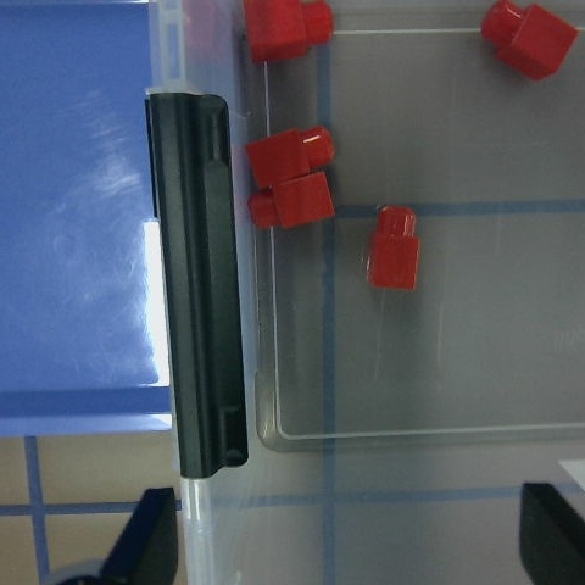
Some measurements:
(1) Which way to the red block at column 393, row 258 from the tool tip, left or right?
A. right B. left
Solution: A
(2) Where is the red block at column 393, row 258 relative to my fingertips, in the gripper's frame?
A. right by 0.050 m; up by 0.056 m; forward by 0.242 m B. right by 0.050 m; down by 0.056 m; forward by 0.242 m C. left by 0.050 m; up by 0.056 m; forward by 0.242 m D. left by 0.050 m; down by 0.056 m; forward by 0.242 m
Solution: A
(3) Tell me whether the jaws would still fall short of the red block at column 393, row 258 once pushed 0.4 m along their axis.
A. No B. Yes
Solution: A
